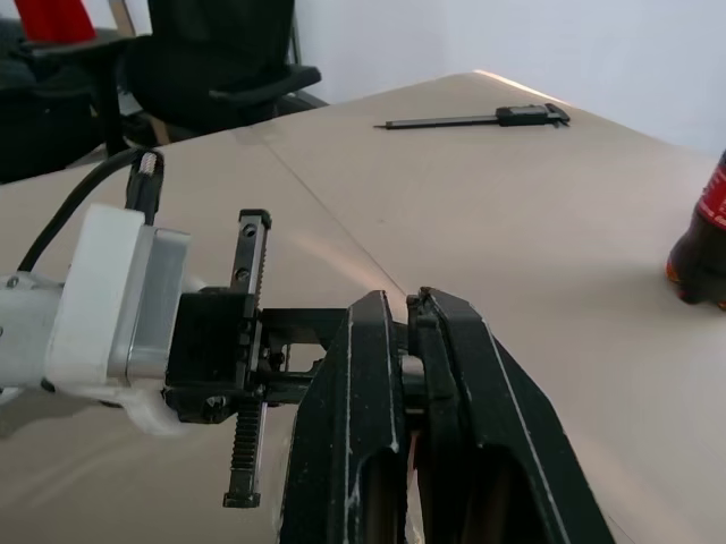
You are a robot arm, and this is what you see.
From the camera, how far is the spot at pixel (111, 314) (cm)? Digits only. 12.6
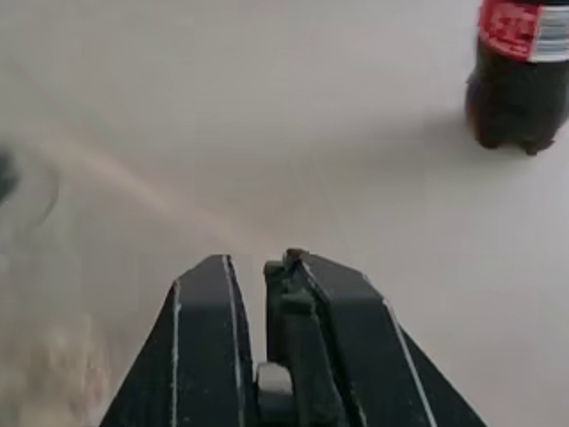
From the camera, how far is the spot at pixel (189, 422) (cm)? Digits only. 6.1
